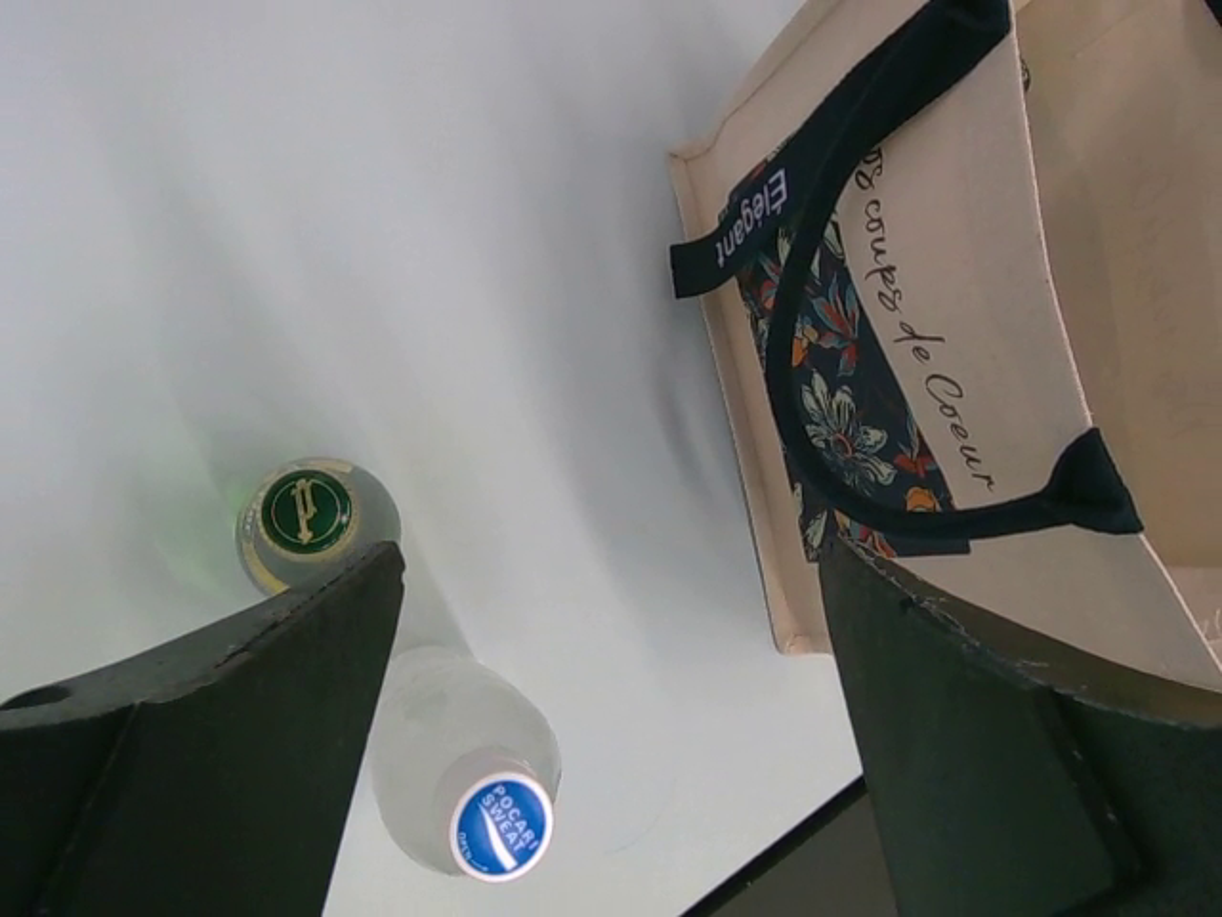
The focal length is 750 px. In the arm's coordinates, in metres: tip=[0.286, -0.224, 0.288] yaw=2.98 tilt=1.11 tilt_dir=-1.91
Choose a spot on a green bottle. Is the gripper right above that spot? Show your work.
Green bottle: at (316, 511)
Going straight down, the gripper lands at: (445, 592)
Error right in the picture ≈ -0.060 m
Error up in the picture ≈ 0.019 m
Picture right, in the arm's axes = (cos(yaw), sin(yaw)) = (cos(2.98), sin(2.98)) = (-0.987, 0.161)
Picture up, in the arm's axes = (-sin(yaw), cos(yaw)) = (-0.161, -0.987)
Move = error right × picture right + error up × picture up = -0.060 × (-0.987, 0.161) + 0.019 × (-0.161, -0.987) = (0.056, -0.028) m
New position = tip + move = (0.286, -0.224) + (0.056, -0.028) = (0.342, -0.252) m
Distance to move = √(0.056² + (-0.028)²) = 0.063 m
Lined up (within 0.02 m)? 0.063 ≥ 0.02, so no
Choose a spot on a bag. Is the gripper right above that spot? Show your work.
Bag: at (892, 329)
Going straight down, the gripper lands at: (445, 592)
Error right in the picture ≈ 0.167 m
Error up in the picture ≈ 0.109 m
Picture right, in the arm's axes = (cos(yaw), sin(yaw)) = (cos(2.98), sin(2.98)) = (-0.987, 0.161)
Picture up, in the arm's axes = (-sin(yaw), cos(yaw)) = (-0.161, -0.987)
Move = error right × picture right + error up × picture up = 0.167 × (-0.987, 0.161) + 0.109 × (-0.161, -0.987) = (-0.182, -0.081) m
New position = tip + move = (0.286, -0.224) + (-0.182, -0.081) = (0.104, -0.305) m
Distance to move = √((-0.182)² + (-0.081)²) = 0.199 m
Lined up (within 0.02 m)? 0.199 ≥ 0.02, so no
